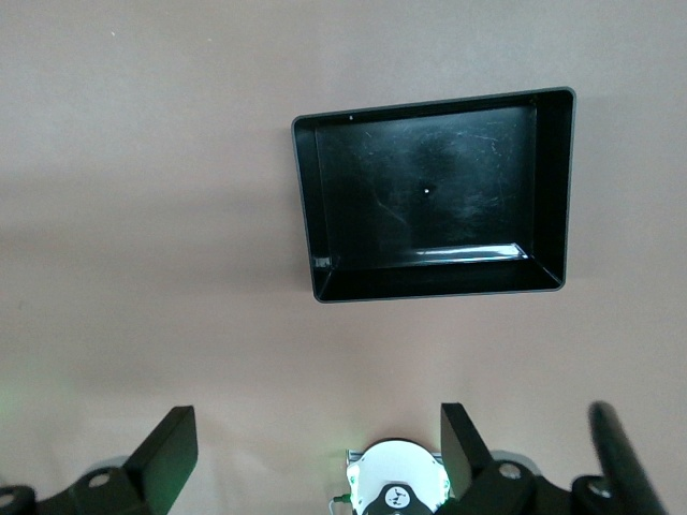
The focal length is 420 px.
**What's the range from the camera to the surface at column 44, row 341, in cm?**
76.5 centimetres

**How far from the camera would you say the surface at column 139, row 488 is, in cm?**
11.0 centimetres

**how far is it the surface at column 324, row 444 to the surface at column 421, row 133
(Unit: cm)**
56.8 centimetres

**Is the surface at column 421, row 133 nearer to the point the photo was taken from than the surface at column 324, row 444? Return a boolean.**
True

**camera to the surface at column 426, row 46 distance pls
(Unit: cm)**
54.3 centimetres

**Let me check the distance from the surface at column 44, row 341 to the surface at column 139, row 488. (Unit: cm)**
83.2 centimetres

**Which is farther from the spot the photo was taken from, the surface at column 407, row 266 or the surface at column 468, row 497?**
The surface at column 407, row 266

